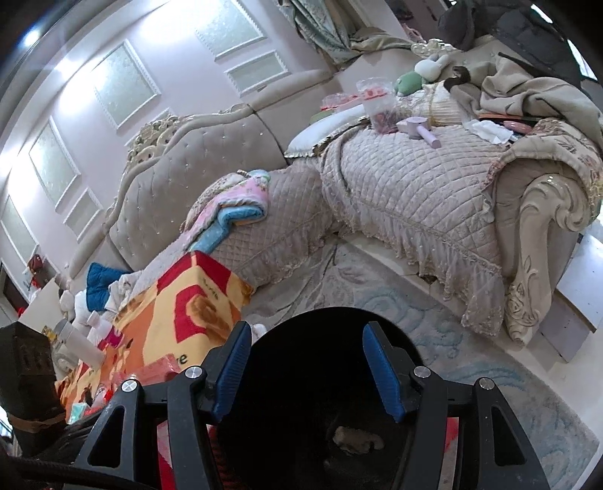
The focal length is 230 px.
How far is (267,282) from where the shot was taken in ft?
3.832

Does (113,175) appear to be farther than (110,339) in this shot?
Yes

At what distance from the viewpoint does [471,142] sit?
0.450 metres

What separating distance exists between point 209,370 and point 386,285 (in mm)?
832

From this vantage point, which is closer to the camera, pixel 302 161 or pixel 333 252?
pixel 333 252

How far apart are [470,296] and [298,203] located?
83.8cm

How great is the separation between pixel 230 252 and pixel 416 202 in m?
0.819

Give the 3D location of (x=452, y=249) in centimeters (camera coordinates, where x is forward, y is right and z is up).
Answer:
(48.7, 36.6, 4.6)

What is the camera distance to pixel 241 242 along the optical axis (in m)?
1.045

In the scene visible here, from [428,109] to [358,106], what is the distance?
0.656 metres

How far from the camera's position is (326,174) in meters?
1.021

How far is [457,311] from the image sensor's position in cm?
58.8

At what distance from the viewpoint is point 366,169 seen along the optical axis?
73.9cm

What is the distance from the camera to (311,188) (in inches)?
42.59

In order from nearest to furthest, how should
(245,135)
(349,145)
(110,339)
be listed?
(110,339) < (349,145) < (245,135)

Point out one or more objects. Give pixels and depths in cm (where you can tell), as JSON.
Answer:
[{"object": "white bottle", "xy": [78, 339]}, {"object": "pale crumpled scrap", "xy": [356, 441]}, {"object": "pale patterned carpet", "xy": [470, 339], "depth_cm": 51.1}]

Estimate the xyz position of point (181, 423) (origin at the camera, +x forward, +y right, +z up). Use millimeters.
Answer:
(52, -37, -47)

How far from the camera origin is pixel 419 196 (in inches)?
20.57
